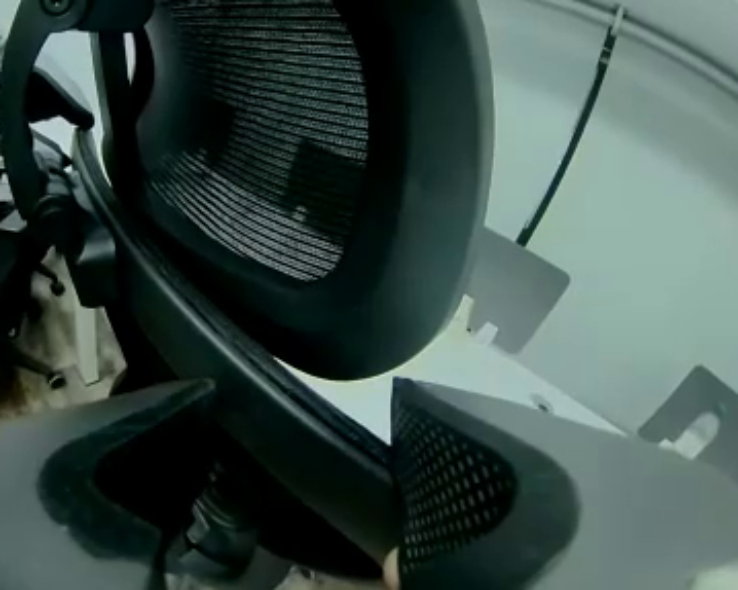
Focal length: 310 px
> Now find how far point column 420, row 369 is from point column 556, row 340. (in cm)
64.7 centimetres
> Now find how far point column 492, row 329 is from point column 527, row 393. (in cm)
16.4 centimetres
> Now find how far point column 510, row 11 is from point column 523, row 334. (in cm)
95.2 centimetres
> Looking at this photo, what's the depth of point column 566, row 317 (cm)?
95.0 centimetres
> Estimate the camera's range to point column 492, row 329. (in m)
0.750 metres
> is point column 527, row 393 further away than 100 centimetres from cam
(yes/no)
no
